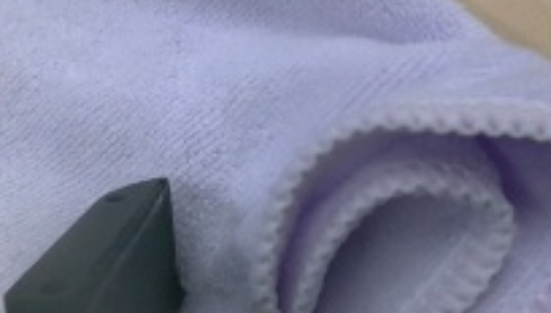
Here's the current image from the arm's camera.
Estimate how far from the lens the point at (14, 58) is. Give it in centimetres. Maybe 13.5 cm.
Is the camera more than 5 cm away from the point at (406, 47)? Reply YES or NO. YES
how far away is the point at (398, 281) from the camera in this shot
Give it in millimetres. Depth: 81 mm.
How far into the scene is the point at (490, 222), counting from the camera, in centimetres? Around 7.7 cm.
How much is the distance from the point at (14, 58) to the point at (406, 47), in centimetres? Roughly 8.9 cm in a straight line.
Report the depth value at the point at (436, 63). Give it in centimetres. The camera is 8.6 cm from the point at (436, 63).
